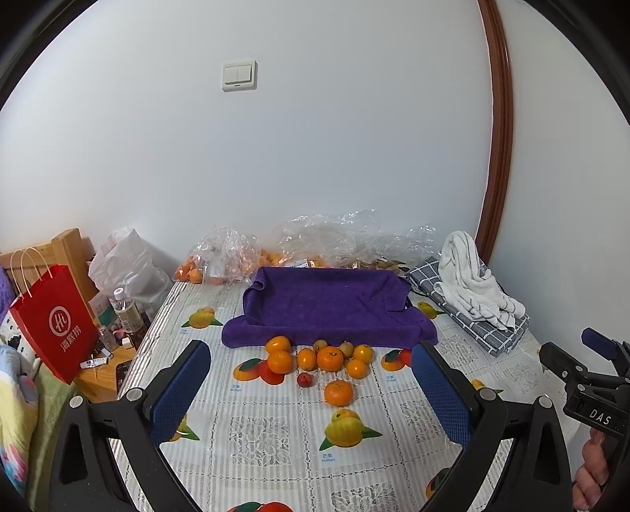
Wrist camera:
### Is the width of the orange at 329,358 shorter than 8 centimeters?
yes

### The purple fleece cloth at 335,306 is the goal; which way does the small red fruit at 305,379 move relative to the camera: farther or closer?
farther

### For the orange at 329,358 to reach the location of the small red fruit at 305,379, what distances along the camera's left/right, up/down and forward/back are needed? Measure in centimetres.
3.6 centimeters left, 2.7 centimeters down and 2.0 centimeters back

